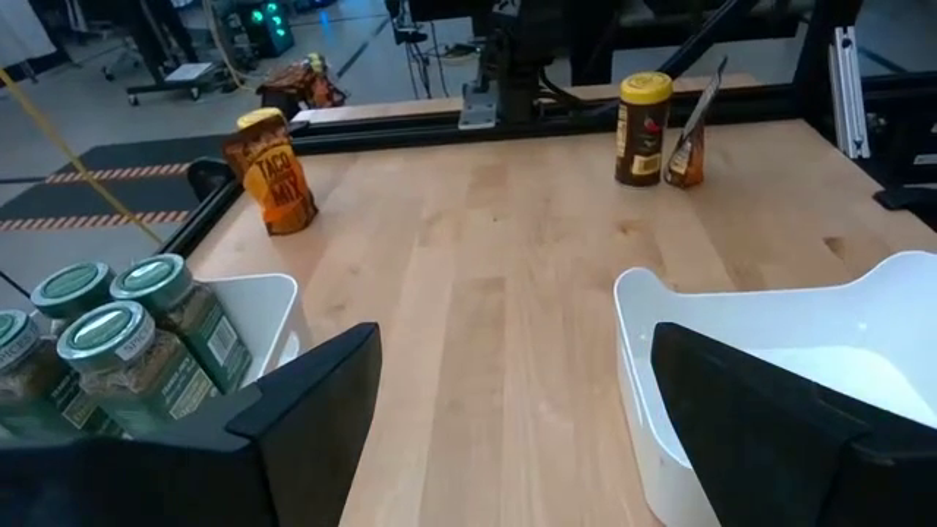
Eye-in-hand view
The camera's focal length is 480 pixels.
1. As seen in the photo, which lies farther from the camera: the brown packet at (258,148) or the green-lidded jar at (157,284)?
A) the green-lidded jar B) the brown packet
B
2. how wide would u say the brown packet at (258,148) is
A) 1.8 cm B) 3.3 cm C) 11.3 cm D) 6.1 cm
D
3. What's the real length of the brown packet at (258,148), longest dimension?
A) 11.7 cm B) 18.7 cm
A
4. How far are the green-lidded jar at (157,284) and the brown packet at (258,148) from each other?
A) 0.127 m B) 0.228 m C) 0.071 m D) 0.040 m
B
